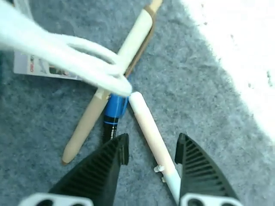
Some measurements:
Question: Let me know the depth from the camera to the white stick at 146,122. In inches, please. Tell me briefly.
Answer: I'd say 5.9 inches.

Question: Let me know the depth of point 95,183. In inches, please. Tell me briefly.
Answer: I'd say 3.4 inches.

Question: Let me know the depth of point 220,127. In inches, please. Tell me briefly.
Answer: I'd say 6.4 inches.

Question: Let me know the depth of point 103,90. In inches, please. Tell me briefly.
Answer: I'd say 5.3 inches.

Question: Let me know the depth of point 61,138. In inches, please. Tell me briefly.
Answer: I'd say 6.2 inches.

